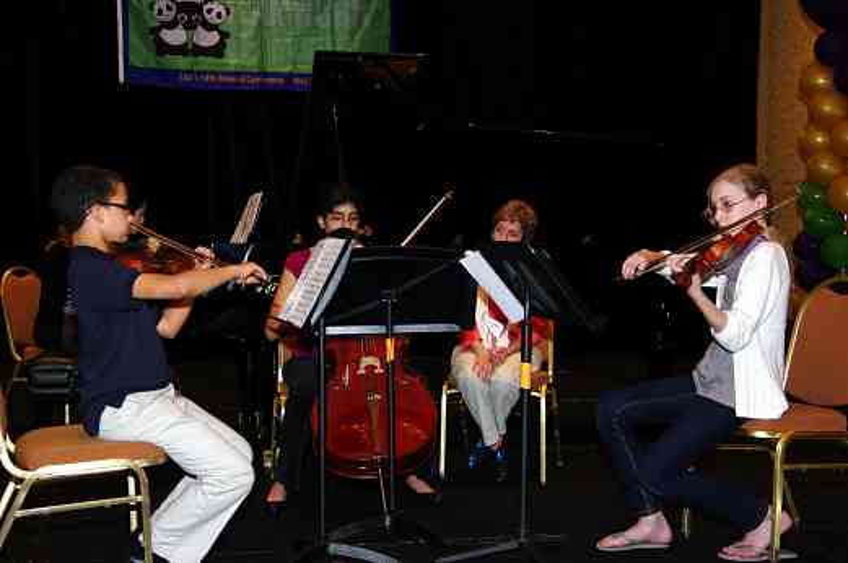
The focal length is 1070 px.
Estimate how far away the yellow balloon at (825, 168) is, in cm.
602.0
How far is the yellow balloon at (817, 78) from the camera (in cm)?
600.4
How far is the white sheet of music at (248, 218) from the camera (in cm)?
418.8
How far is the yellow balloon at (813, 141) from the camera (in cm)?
610.5
